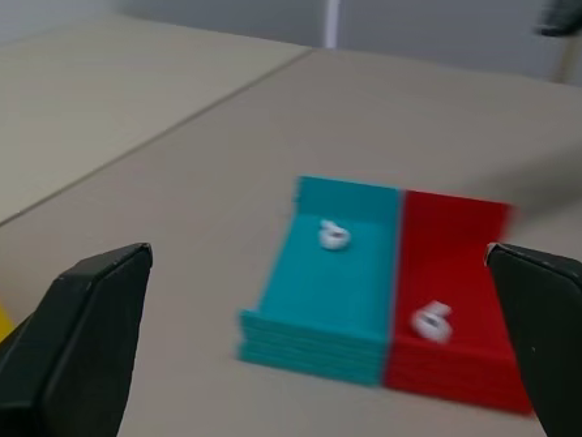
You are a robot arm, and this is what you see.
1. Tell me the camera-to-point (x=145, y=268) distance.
Point (x=145, y=268) has a depth from the camera of 9.6 centimeters.
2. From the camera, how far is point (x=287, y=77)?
Measured from the camera, point (x=287, y=77) is 63.1 centimeters away.
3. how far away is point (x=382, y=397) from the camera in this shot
Point (x=382, y=397) is at a depth of 23.7 centimeters.
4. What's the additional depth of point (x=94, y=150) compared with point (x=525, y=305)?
Behind point (x=525, y=305), at a greater camera distance, sits point (x=94, y=150), by 34.9 centimeters.
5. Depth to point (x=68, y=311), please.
The depth of point (x=68, y=311) is 6.8 centimeters.
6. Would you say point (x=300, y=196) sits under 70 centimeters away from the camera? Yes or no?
yes
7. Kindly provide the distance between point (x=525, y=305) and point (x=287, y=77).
Point (x=525, y=305) and point (x=287, y=77) sit about 57.3 centimeters from each other.
